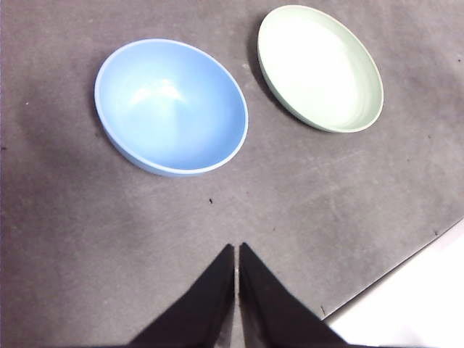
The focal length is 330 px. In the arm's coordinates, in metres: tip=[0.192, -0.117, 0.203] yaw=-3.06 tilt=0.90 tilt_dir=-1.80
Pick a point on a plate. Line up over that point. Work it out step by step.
Plate: pixel (319, 67)
Going straight down, the gripper lands at: (159, 306)
Error right in the image ≈ 0.190 m
Error up in the image ≈ 0.325 m
Image right, in the arm's axes = (cos(yaw), sin(yaw)) = (cos(-3.06), sin(-3.06)) = (-0.997, -0.082)
Image up, in the arm's axes = (-sin(yaw), cos(yaw)) = (0.082, -0.997)
Move = error right × image right + error up × image up = 0.190 × (-0.997, -0.082) + 0.325 × (0.082, -0.997) = (-0.163, -0.340) m
Target = tip + move = (0.192, -0.117) + (-0.163, -0.340) = (0.029, -0.457) m
Distance to move = √((-0.163)² + (-0.340)²) = 0.377 m
Lined up before moving (within 0.02 m)? 0.377 ≥ 0.02, so no
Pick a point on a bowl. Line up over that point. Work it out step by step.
Bowl: pixel (172, 108)
Going straight down, the gripper lands at: (159, 306)
Error right in the image ≈ -0.011 m, ignoring height (the point only appears right of the landing spot because of the viewpoint)
Error up in the image ≈ 0.188 m
Image right, in the arm's axes = (cos(yaw), sin(yaw)) = (cos(-3.06), sin(-3.06)) = (-0.997, -0.082)
Image up, in the arm's axes = (-sin(yaw), cos(yaw)) = (0.082, -0.997)
Move = error right × image right + error up × image up = -0.011 × (-0.997, -0.082) + 0.188 × (0.082, -0.997) = (0.026, -0.187) m
Target = tip + move = (0.192, -0.117) + (0.026, -0.187) = (0.218, -0.304) m
Distance to move = √(0.026² + (-0.187)²) = 0.189 m
Lined up before moving (within 0.02 m)? 0.189 ≥ 0.02, so no
